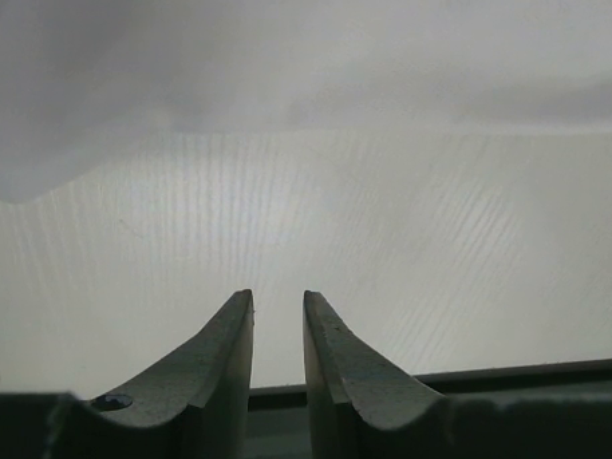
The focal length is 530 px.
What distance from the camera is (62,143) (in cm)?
17.8

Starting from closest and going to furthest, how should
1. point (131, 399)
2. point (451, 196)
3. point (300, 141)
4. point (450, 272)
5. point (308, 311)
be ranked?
point (131, 399)
point (308, 311)
point (300, 141)
point (451, 196)
point (450, 272)

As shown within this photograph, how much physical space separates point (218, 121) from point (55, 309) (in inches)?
4.89

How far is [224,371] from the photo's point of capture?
0.287 ft

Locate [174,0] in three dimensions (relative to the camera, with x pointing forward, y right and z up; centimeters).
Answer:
(15.3, -3.9, 6.7)

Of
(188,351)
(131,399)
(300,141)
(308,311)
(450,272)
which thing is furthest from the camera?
(450,272)

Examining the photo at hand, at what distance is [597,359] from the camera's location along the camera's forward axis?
0.405 metres

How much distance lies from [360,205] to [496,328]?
160 mm

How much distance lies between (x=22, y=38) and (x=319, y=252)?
5.82 inches

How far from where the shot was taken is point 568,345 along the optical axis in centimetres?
37.6

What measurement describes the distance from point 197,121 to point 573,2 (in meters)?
0.133

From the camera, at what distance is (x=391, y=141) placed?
0.209 m

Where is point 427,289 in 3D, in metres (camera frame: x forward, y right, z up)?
(0.289, 0.066, -0.033)

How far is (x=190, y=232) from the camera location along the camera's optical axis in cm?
22.1

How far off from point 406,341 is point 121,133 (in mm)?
217

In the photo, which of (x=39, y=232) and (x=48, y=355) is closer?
(x=39, y=232)

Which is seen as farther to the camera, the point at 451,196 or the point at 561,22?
the point at 451,196

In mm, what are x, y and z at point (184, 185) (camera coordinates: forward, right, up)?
(203, -47, 17)

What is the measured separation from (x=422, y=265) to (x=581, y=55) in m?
0.119

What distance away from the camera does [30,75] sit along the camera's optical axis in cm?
15.9

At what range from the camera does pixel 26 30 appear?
5.87 inches

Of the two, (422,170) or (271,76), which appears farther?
(422,170)

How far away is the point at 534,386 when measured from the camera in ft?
1.347
